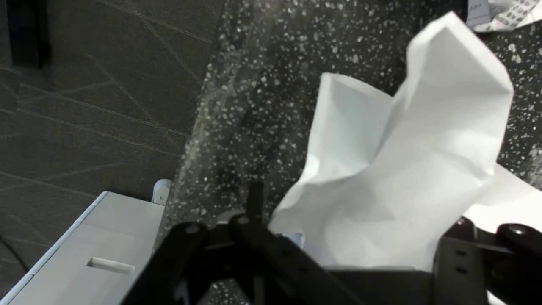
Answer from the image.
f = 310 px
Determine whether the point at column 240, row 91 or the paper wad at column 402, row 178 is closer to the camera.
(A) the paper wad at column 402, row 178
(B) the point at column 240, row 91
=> A
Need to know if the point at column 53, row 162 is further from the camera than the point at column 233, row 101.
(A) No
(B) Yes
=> B
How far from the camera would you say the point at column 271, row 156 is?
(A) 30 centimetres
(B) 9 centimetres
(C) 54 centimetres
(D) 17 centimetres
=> D
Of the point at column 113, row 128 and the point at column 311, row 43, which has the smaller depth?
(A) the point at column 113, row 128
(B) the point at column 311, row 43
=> B
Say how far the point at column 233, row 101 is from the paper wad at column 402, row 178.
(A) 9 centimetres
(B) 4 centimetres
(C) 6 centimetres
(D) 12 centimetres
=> A
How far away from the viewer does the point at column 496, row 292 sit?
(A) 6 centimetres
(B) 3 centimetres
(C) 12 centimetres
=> C
